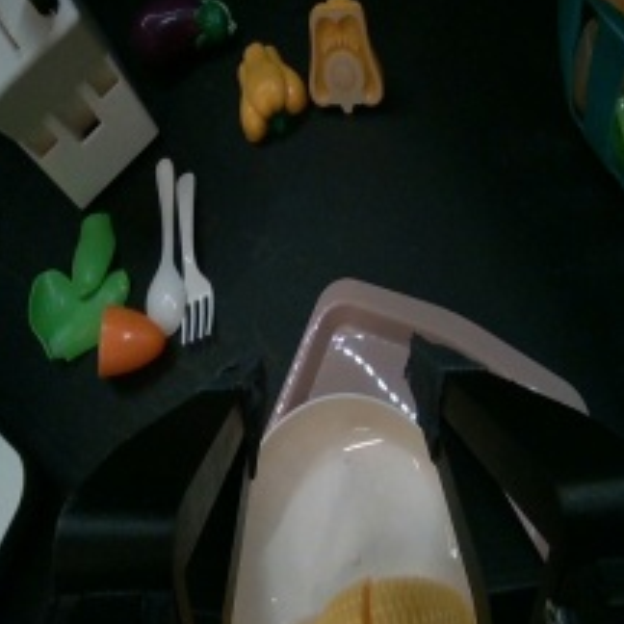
Prompt: Depth of the surface at (39, 39) from the viewer? Roughly is fine. Answer in a sentence.
Response: I'd estimate 24 cm.

Prompt: What's the distance from my viewpoint to the surface at (267, 475)? Roughly is fine. Tell me briefly.
Response: Estimated at 23 cm.

Prompt: What is the distance between the camera and the surface at (322, 455)? Roughly is fine. Answer in a sentence.
Response: The surface at (322, 455) sits about 23 cm away.

Prompt: Can you tell how far the surface at (4, 7) is from the camera? Roughly is fine. Tell me briefly.
Response: Close to 25 cm.

Prompt: Find the distance between the surface at (186, 13) and the camera. Roughly is fine. Answer in a sentence.
Response: Its depth is about 33 cm.

